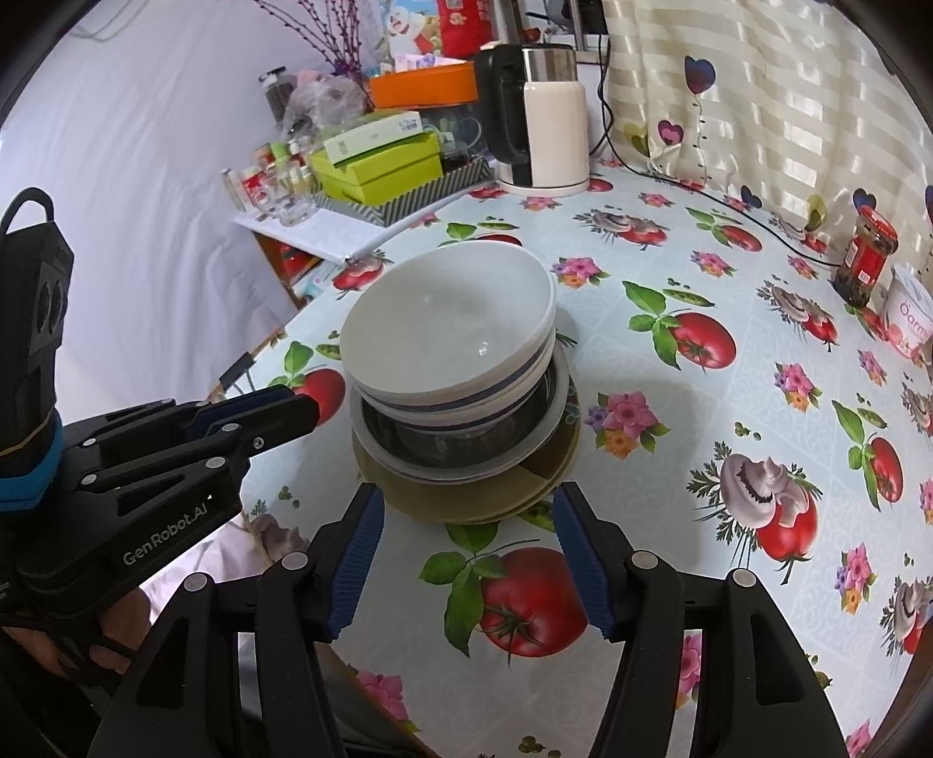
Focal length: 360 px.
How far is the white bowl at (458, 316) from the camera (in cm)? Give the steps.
True size ≈ 10.7 cm
Opposite edges: (343, 368), (554, 280)
Apparent size = sqrt((554 - 343)^2 + (368 - 280)^2) = 229 px
Depth = focal length * true size / apparent size = 360 * 10.7 / 229 = 16.8 cm
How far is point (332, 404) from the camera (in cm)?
29.4
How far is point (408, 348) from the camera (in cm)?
16.9
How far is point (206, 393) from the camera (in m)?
1.002
